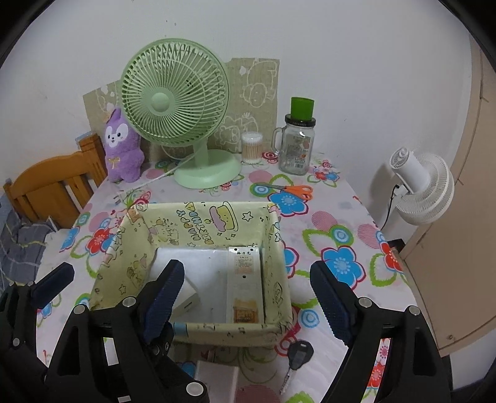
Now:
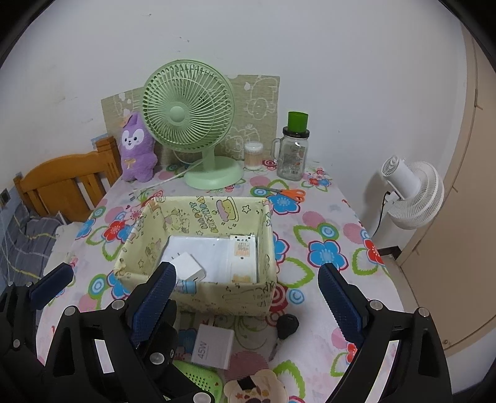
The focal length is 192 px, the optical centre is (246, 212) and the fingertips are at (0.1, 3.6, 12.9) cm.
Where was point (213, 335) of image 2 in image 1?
[215, 373]
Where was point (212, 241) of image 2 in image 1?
[207, 253]
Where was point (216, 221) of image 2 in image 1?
[211, 231]
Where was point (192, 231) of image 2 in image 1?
[183, 243]
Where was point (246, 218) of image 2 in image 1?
[248, 226]
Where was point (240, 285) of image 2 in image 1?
[246, 331]
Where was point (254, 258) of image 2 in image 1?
[259, 276]
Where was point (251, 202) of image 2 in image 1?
[253, 208]
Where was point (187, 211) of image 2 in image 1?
[174, 221]
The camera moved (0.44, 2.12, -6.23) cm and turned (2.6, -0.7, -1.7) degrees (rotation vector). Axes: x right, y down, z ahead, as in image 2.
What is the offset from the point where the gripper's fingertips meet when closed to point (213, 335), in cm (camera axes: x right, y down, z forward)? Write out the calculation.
Match in image 1: (215, 373)
Lens distortion: too large to triangulate
Depth by eye ≈ 20.1 cm
Right of the camera ≈ -4.1 cm
Down from the camera ≈ 15.3 cm
Offset = (right, down, depth) - fingertips = (-4.1, 15.3, 20.1) - (0.1, 3.6, 12.9) = (-4.2, 11.7, 7.2) cm
If I closed now, would that point be between the fingertips? no
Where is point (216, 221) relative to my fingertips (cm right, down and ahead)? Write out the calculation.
Match in image 1: (211, 231)
Lens distortion: small
Without the rotation = (211, 231) rotated by (-2.6, 0.7, 1.7) degrees = (213, 239)
Parallax in y = 239 - 221 = 18 px
Pixels from centre = 239 - 212 = 27 px
Depth = (focal length · move down - pixels from centre · move ahead) / parallax = (192 · 2.12 - 27 · (-6.23)) / 18 = (407.04 - (-168.21)) / 18 = 575.25 / 18 = 32.0 cm
Right of the camera = (x - centre x) · depth / focal length = (216 - 246) · 32.0 / 192 = -5.0 cm
Down from the camera = (y - centre y) · depth / focal length = (221 - 212) · 32.0 / 192 = 1.5 cm
Offset = (right, down, depth) - fingertips = (-5.0, 1.5, 32.0) - (0.1, 3.6, 12.9) = (-5.1, -2.1, 19.1) cm
If I closed now, would that point be between the fingertips? no
